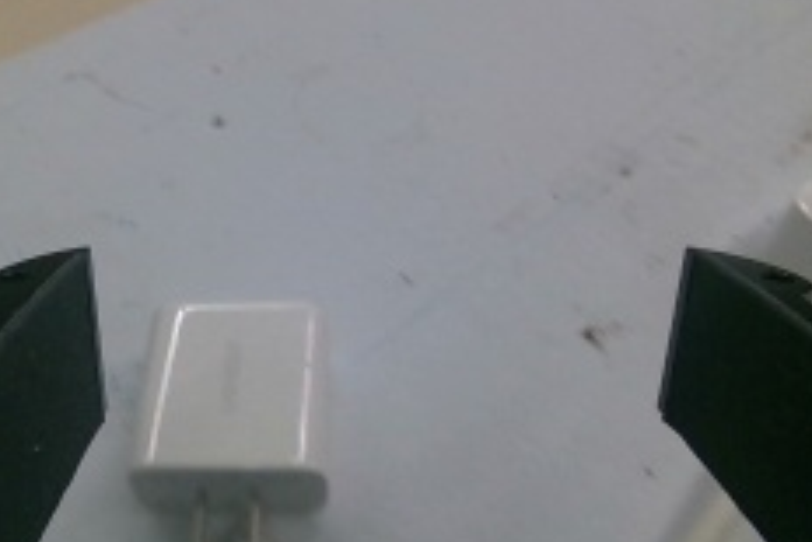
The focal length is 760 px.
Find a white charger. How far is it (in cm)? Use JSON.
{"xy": [229, 445], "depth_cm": 17.4}
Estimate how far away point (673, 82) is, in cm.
30.2
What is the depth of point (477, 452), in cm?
20.3
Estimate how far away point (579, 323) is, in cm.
22.9
